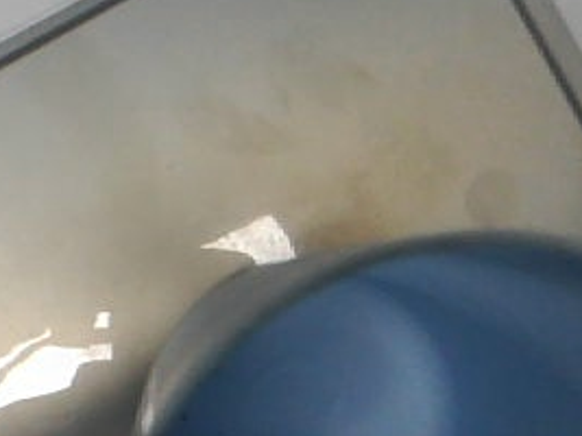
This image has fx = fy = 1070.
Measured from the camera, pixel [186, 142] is 195 mm away.
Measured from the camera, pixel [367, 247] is 196 mm away.
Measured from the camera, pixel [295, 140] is 198 mm away.
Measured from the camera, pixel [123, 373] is 190 mm away.
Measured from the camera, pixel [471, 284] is 185 mm away.
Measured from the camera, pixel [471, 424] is 187 mm away.
